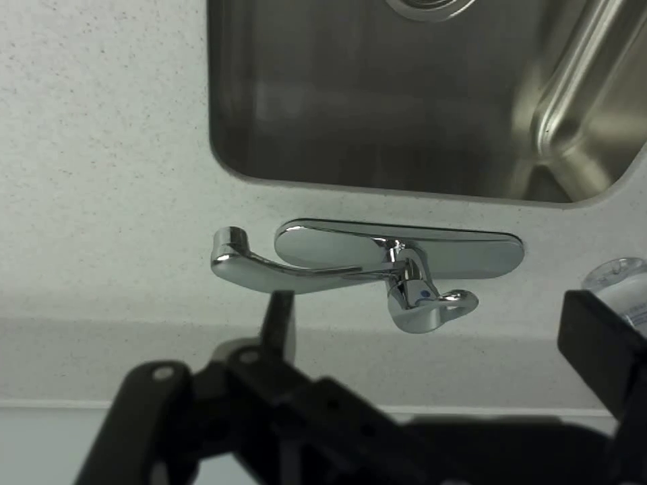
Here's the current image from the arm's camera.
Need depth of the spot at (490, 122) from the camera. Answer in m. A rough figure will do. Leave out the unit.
0.56

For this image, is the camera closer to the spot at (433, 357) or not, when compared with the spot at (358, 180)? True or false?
false

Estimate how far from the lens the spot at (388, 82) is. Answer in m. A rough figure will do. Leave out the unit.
0.53

